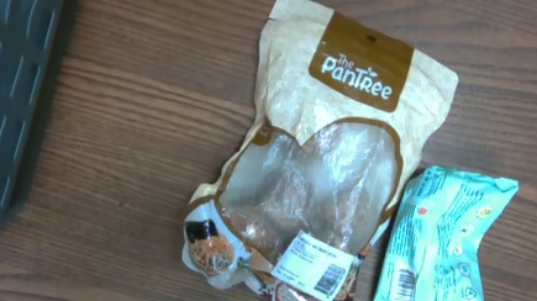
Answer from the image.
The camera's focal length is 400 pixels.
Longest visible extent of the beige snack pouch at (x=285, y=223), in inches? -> 8.4
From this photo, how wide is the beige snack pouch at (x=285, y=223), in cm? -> 11.9
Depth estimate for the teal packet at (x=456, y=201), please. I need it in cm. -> 28.5
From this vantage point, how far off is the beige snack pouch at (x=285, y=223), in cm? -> 27.4
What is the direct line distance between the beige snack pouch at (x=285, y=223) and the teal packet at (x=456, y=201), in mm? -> 122
